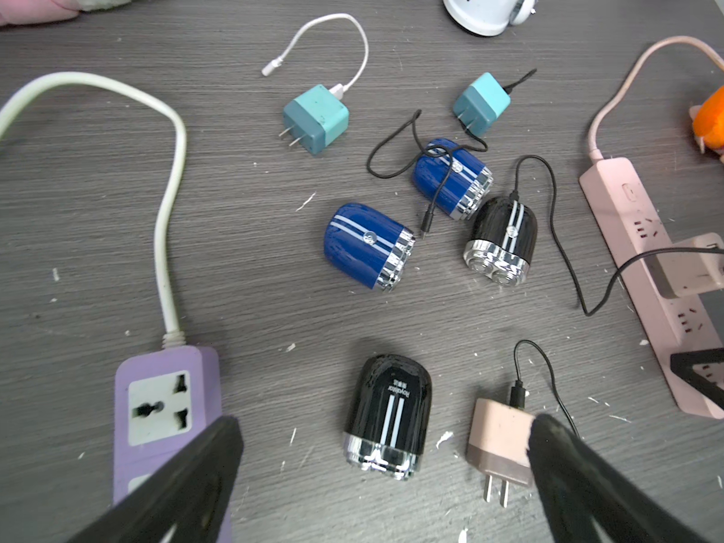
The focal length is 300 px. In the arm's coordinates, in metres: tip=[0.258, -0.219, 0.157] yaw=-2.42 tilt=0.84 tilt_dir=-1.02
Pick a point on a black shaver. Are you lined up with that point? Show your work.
Black shaver: pixel (500, 239)
Spot straight below the gripper: (347, 404)
Offset right in the picture ~ 0.122 m
Offset up in the picture ~ 0.118 m
Picture right, in the arm's axes = (cos(yaw), sin(yaw)) = (cos(-2.42), sin(-2.42)) = (-0.751, -0.661)
Picture up, in the arm's axes = (-sin(yaw), cos(yaw)) = (0.661, -0.751)
Move = offset right * picture right + offset up * picture up = 0.122 * (-0.751, -0.661) + 0.118 * (0.661, -0.751) = (-0.014, -0.169) m
New position = tip + move = (0.258, -0.219) + (-0.014, -0.169) = (0.244, -0.388) m
Length of the move = sqrt((-0.014)**2 + (-0.169)**2) = 0.170 m
Lined up (within 0.02 m)? 0.170 >= 0.02, so no
